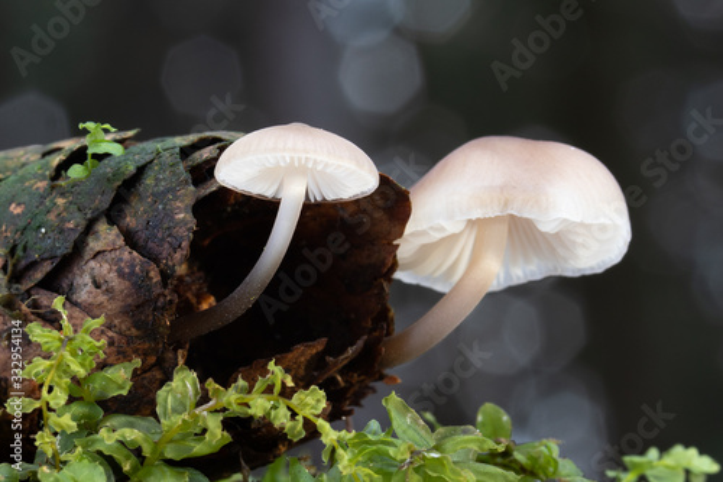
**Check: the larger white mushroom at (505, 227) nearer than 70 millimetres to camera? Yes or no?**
No.

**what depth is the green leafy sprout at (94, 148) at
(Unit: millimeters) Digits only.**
94

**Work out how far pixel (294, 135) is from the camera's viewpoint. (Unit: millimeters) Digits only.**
94

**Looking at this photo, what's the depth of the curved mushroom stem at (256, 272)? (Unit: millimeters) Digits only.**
98

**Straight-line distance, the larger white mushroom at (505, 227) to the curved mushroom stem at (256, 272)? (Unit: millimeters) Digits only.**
34

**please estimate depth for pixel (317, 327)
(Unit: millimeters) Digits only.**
110

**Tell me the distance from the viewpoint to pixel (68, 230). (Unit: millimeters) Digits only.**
91

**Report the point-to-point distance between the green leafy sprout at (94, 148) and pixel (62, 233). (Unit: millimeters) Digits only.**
9

